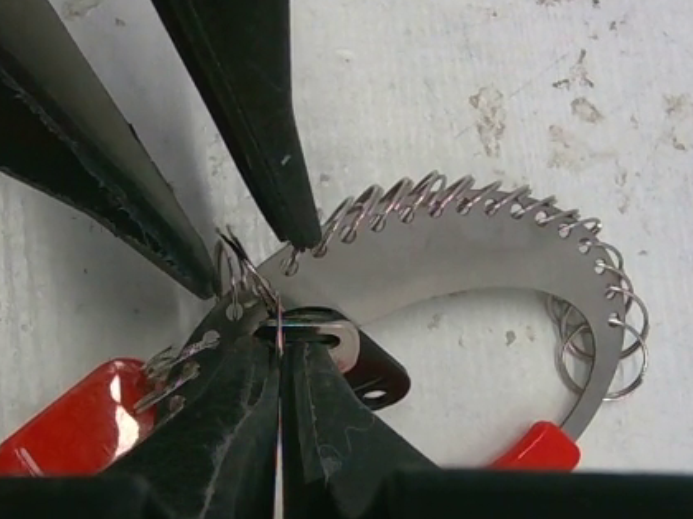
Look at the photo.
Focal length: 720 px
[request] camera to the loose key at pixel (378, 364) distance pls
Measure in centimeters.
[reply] Around 16.4 cm.
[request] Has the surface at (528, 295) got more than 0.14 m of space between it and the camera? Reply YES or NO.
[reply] YES.
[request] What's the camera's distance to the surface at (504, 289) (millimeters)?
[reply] Around 210 mm.
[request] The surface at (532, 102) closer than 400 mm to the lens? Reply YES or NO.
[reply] YES.
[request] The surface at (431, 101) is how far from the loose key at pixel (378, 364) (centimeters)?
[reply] Around 9.0 cm.
